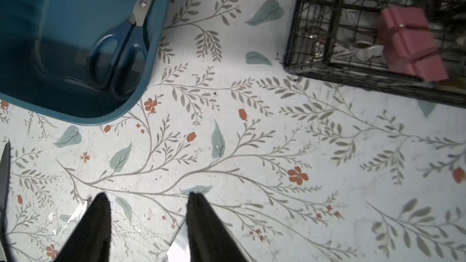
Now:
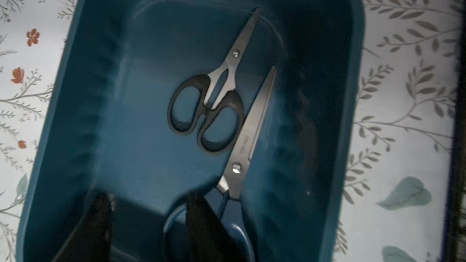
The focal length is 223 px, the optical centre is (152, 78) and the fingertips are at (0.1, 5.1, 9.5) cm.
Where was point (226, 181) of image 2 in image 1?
[134, 14]
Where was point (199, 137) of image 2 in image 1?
out of view
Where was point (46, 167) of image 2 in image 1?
out of view
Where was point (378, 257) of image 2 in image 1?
[242, 60]
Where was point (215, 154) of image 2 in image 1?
out of view
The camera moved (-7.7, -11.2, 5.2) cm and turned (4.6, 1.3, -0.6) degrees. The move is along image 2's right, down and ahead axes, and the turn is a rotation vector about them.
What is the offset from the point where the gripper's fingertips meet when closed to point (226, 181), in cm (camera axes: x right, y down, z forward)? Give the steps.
Match in image 1: (134, 14)
Lens distortion: small, but non-square pixels can throw off triangulation
Depth by eye ~ 17.2 cm
Right of the camera ~ 5.7 cm
Down from the camera ~ 7.4 cm
From the fingertips = (right, down, depth) - fingertips = (5.7, 7.4, 17.2) - (0.1, 5.1, 9.5) = (5.6, 2.3, 7.7) cm
Between the fingers? no
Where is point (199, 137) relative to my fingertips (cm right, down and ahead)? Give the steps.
Match in image 1: out of view, so can't triangulate
Depth by eye ~ 17.8 cm
Right of the camera ~ 3.8 cm
Down from the camera ~ 4.4 cm
From the fingertips = (right, down, depth) - fingertips = (3.8, 4.4, 17.8) - (0.1, 5.1, 9.5) = (3.7, -0.7, 8.3) cm
Between the fingers? no
